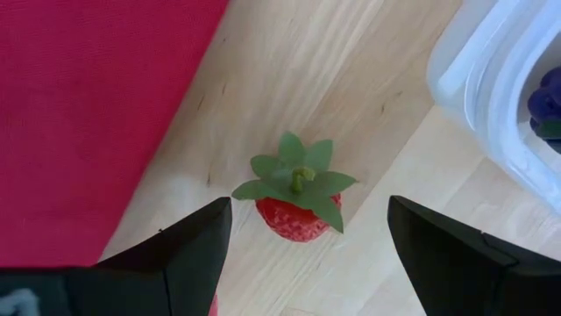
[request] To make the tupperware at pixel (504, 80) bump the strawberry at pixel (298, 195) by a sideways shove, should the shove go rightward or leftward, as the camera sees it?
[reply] Leftward
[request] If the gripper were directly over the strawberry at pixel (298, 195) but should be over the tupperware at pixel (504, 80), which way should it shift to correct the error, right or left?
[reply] Right
